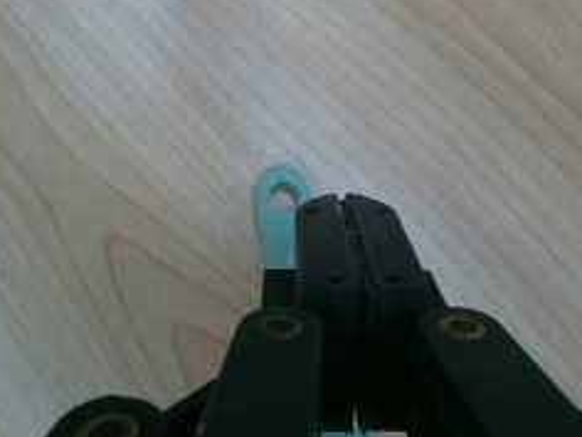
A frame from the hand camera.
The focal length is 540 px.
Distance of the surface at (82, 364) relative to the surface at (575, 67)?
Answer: Between the surface at (575, 67) and the surface at (82, 364), the distance is 16.1 cm.
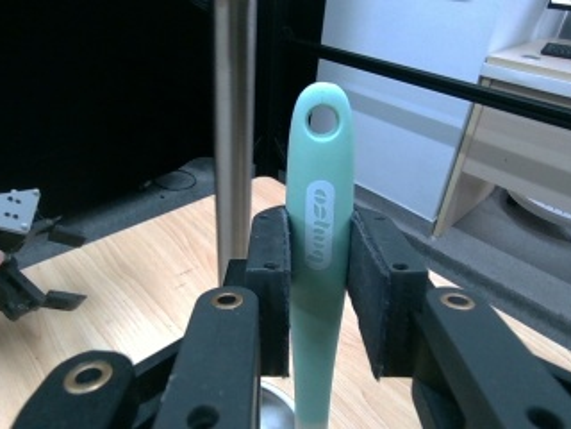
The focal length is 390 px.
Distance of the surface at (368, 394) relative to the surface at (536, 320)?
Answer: Between the surface at (536, 320) and the surface at (368, 394), the distance is 118.4 cm.
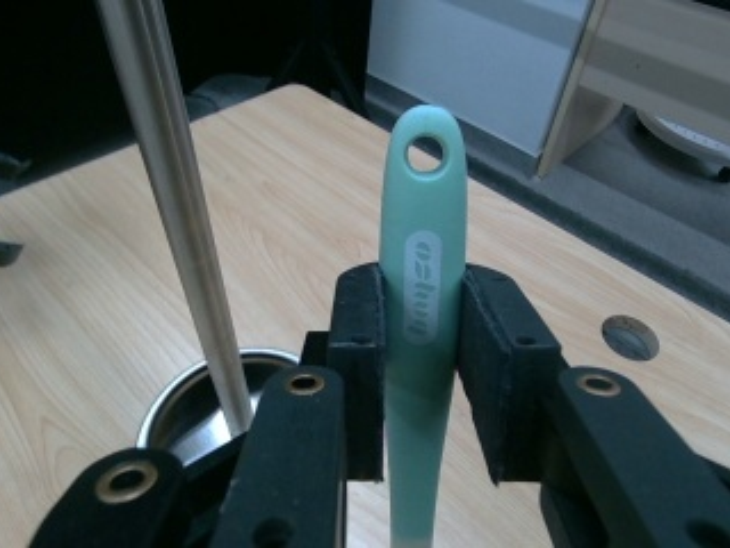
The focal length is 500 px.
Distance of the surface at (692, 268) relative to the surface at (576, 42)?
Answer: Between the surface at (576, 42) and the surface at (692, 268), the distance is 70.0 cm.
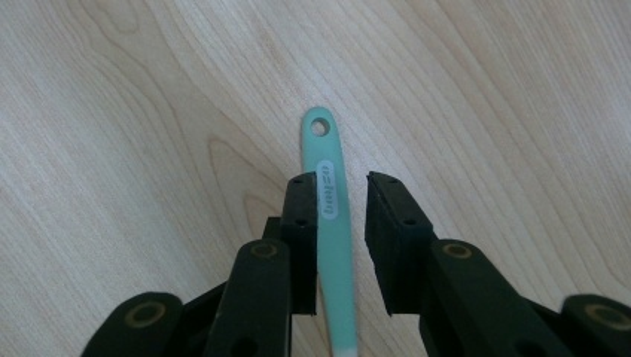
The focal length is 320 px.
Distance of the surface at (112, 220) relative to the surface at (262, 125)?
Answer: Between the surface at (262, 125) and the surface at (112, 220), the distance is 7.7 cm.
